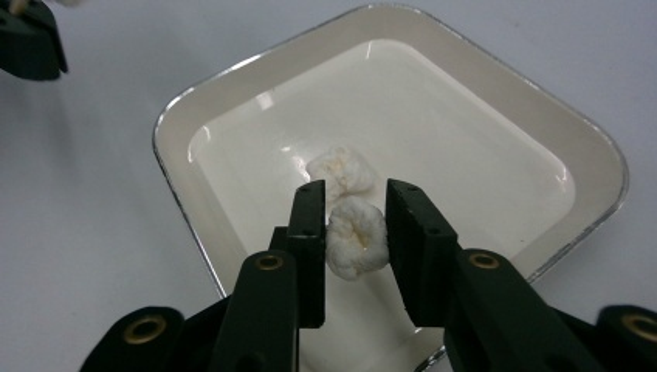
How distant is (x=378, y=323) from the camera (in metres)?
0.114

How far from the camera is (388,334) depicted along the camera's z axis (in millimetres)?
112

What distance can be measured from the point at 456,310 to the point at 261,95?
14.6 centimetres

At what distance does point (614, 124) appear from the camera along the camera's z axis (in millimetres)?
151

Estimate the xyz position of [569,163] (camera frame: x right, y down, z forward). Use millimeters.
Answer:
(99, -9, 137)

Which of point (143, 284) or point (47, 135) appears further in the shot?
point (47, 135)

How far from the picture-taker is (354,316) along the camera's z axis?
11.6cm

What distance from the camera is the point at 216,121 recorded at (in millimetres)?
171

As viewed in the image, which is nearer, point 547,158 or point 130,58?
point 547,158

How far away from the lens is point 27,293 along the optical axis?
0.133 m

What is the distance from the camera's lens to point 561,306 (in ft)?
0.375

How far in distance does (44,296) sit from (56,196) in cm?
4.9

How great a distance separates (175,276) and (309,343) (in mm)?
59

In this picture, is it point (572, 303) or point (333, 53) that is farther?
point (333, 53)

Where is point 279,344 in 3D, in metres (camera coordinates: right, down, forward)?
(-0.007, 0.022, 0.047)

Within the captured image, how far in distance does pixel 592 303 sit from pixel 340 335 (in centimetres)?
8.7

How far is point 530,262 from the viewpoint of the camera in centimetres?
11.0

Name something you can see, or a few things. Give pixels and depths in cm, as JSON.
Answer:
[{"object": "tray", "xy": [589, 155], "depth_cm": 13.0}]
